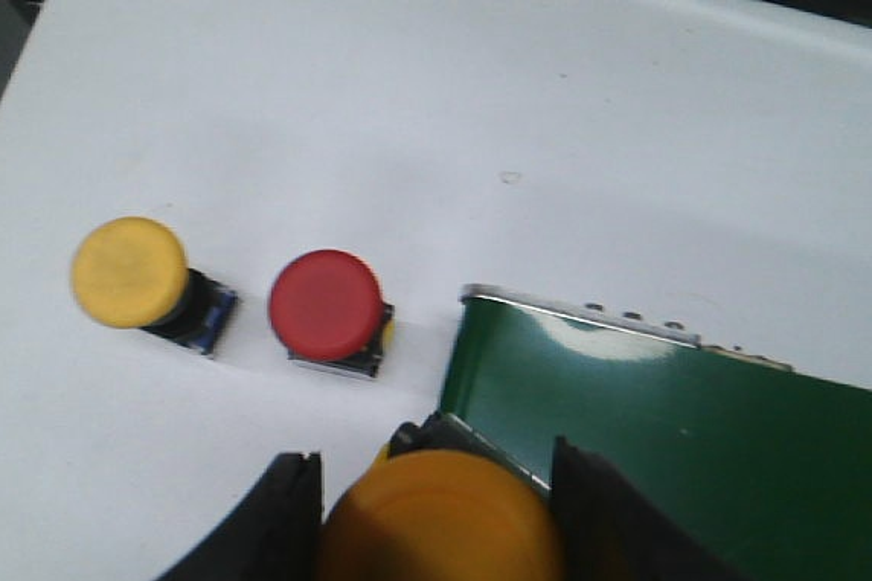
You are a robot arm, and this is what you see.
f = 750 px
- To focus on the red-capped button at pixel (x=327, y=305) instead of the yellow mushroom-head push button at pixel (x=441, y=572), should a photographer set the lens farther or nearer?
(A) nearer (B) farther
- (B)
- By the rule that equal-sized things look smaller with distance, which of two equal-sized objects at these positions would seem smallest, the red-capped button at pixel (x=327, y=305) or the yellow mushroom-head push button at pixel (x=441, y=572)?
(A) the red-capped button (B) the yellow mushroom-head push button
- (A)
